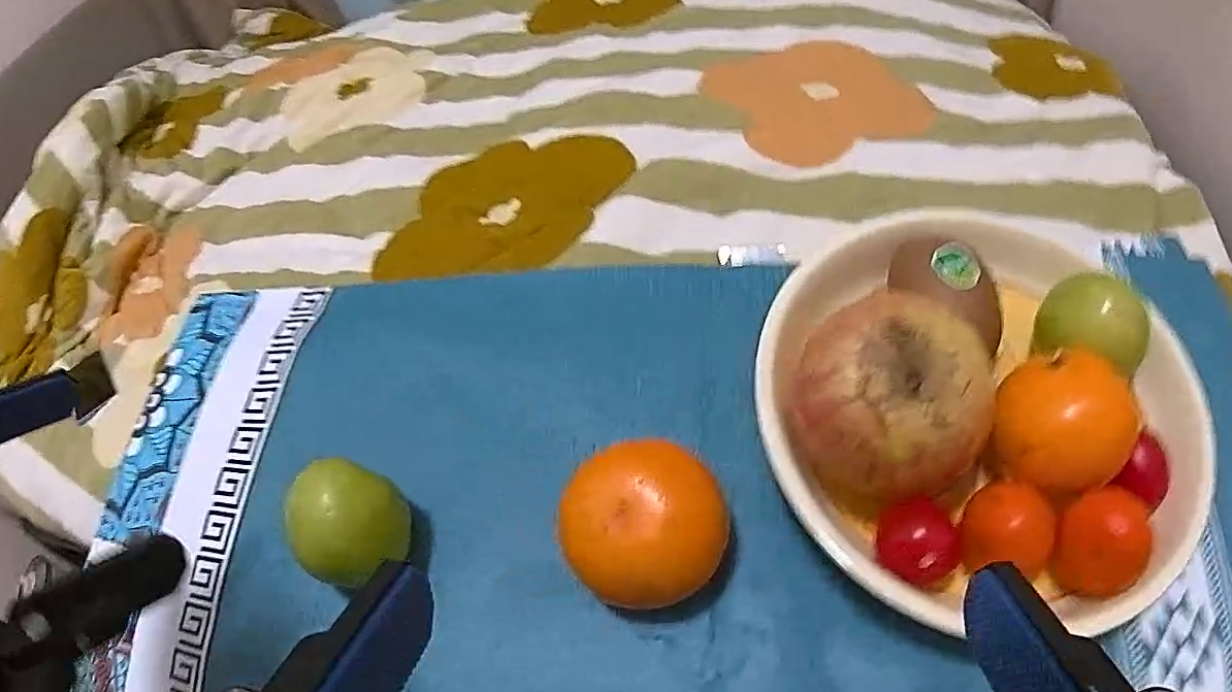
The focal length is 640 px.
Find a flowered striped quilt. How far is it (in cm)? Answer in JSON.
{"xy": [672, 111], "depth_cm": 70.0}
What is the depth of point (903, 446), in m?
0.187
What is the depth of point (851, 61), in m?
0.753
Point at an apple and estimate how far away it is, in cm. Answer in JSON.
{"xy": [889, 399], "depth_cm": 18.9}
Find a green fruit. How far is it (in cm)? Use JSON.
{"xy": [345, 516], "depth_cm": 19.9}
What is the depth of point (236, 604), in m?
0.223
